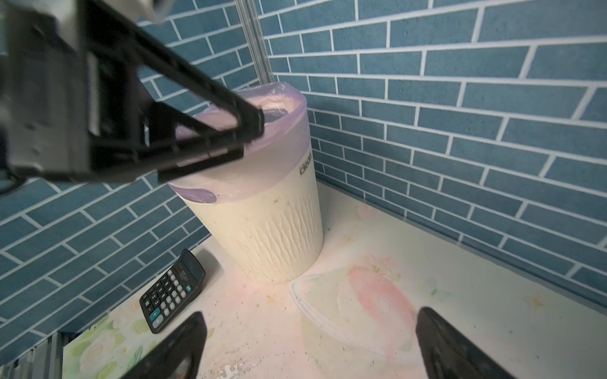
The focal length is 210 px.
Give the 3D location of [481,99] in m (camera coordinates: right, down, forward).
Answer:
(0.253, -0.136, 0.314)

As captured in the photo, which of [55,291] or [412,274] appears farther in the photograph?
[55,291]

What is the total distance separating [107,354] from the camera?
0.44 metres

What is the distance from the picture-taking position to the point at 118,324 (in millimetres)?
483

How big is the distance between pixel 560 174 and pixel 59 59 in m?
0.49

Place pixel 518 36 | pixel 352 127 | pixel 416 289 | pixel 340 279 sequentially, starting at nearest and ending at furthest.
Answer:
pixel 518 36 < pixel 416 289 < pixel 340 279 < pixel 352 127

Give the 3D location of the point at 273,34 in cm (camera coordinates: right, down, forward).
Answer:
(-8.9, -39.1, 54.2)

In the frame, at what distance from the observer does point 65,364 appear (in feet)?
1.45

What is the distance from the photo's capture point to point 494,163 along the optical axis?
0.35 m

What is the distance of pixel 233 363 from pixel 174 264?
28.5 centimetres

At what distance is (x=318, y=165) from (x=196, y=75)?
0.62 meters

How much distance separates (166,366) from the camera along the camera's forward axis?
2.68 inches

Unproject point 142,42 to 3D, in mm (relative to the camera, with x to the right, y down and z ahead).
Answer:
(-74, -65, 94)

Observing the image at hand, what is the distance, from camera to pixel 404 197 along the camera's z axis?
52.6 centimetres

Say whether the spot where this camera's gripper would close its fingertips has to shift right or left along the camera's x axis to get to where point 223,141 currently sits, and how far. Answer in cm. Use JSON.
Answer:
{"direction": "left", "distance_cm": 4.4}

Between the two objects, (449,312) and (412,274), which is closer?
(449,312)

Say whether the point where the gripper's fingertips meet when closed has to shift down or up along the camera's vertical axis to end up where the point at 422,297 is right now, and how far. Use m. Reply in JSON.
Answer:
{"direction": "down", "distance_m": 0.120}

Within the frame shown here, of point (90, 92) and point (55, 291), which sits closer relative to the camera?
point (90, 92)

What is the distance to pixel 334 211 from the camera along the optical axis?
1.952ft

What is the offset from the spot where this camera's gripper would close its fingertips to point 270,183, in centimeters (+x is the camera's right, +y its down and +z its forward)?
(-5.5, -7.1, 21.7)

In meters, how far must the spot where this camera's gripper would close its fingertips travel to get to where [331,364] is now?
0.33

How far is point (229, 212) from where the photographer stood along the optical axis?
0.32 meters

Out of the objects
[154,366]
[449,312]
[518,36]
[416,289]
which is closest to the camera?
[154,366]

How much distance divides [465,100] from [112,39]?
41.0 centimetres

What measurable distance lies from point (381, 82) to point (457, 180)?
0.23 metres

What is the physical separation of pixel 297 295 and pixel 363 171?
1.095 feet

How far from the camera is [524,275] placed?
39.2 centimetres
